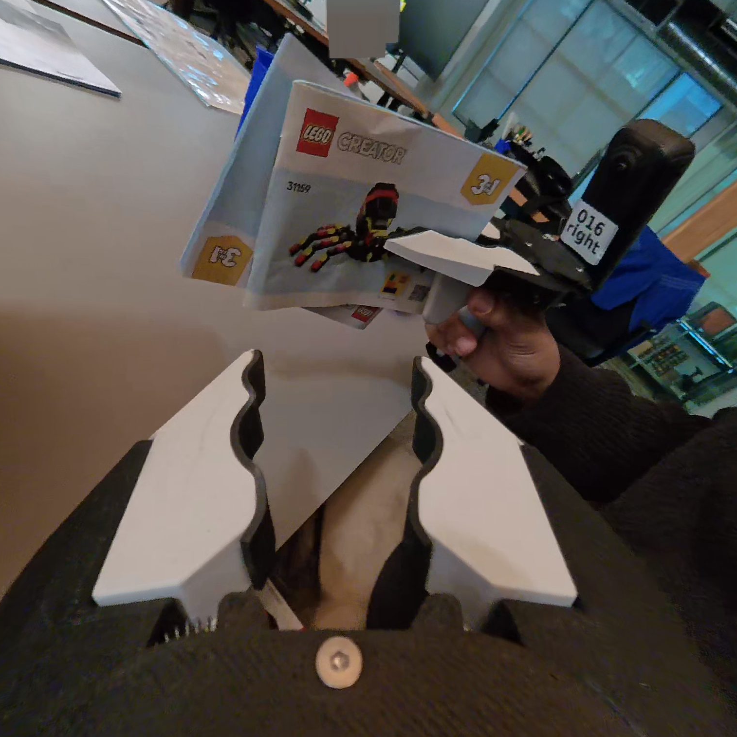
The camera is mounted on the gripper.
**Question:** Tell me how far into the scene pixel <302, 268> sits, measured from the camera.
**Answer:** 21.1 centimeters

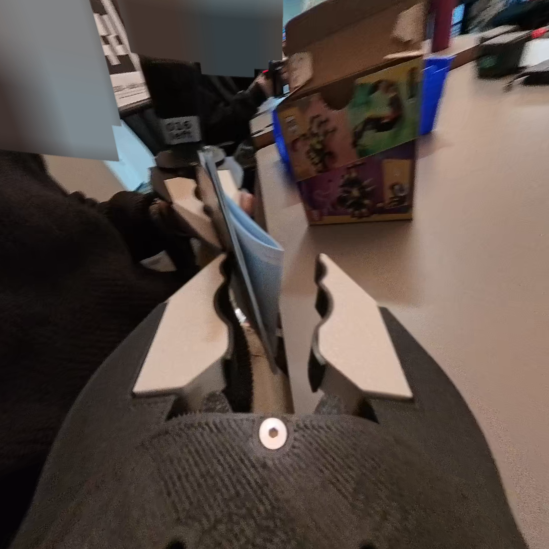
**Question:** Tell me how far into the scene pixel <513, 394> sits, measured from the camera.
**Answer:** 14.8 centimeters

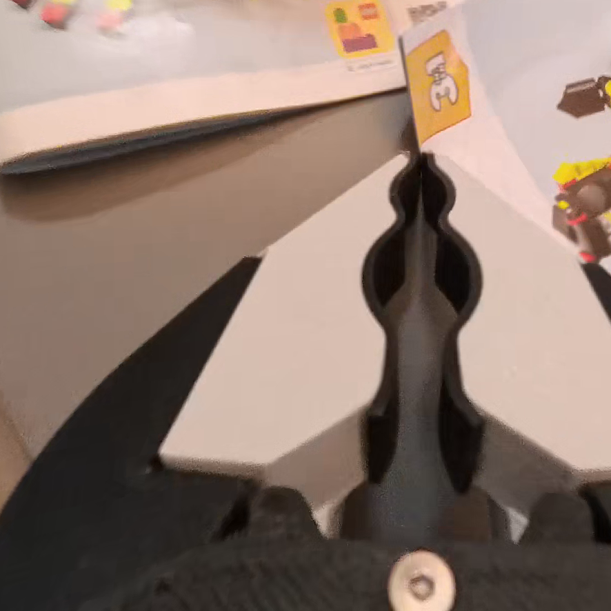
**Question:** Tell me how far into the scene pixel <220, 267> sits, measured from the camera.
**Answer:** 14.8 centimeters

